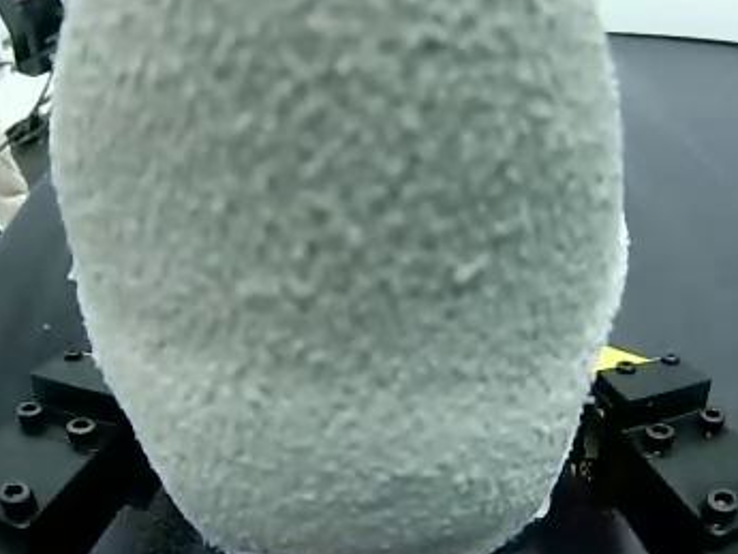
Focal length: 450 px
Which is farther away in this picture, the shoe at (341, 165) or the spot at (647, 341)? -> the spot at (647, 341)
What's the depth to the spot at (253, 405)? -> 52 millimeters
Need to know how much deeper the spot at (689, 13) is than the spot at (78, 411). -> 229 millimeters
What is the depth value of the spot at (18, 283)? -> 159 millimeters
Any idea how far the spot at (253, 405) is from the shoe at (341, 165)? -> 30 millimeters
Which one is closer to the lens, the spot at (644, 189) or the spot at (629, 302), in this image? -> the spot at (629, 302)
